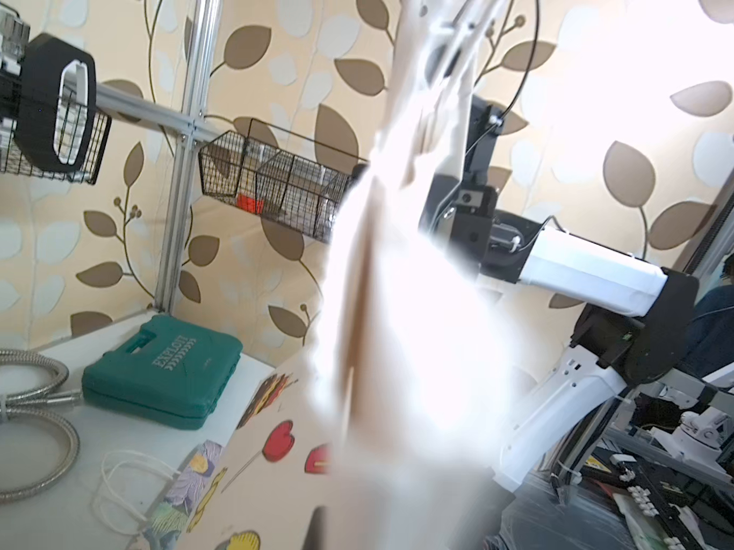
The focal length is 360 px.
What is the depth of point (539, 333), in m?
0.743
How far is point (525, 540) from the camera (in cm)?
61.0
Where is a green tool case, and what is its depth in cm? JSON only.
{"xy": [165, 374], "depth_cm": 59.0}
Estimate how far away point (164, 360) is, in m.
0.623
